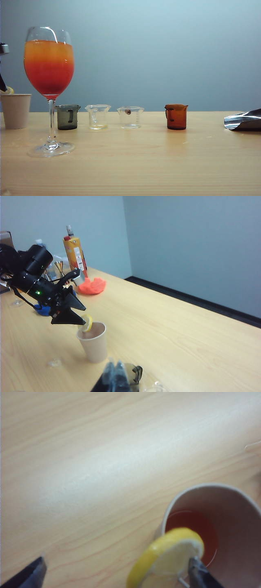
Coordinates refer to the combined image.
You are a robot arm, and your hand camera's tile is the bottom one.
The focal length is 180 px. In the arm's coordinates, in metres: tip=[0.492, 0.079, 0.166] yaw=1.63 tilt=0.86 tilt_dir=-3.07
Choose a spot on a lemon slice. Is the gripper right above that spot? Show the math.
Lemon slice: pixel (169, 557)
Spot straight below the gripper: (126, 561)
Gap right in the image ≈ 0.028 m
Gap up in the image ≈ 0.004 m
Image right, in the arm's axes = (cos(yaw), sin(yaw)) = (cos(1.63), sin(1.63)) = (-0.059, 0.998)
Image up, in the arm's axes = (-sin(yaw), cos(yaw)) = (-0.998, -0.059)
Move = gap right × image right + gap up × image up = 0.028 × (-0.059, 0.998) + 0.004 × (-0.998, -0.059) = (-0.006, 0.028) m
Target = tip + move = (0.492, 0.079) + (-0.006, 0.028) = (0.486, 0.107) m
Length of the move = √((-0.006)² + 0.028²) = 0.029 m
Lined up (within 0.02 m)? 0.029 ≥ 0.02, so no
